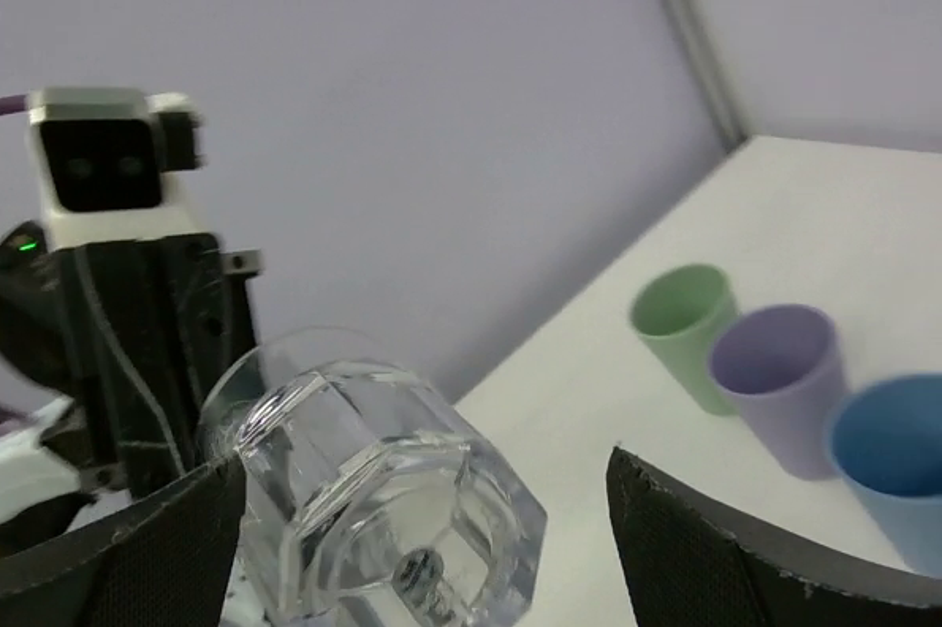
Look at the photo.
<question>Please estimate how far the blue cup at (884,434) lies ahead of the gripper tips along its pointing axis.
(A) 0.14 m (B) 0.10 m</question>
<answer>(A)</answer>
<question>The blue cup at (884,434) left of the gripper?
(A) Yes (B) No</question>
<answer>(B)</answer>
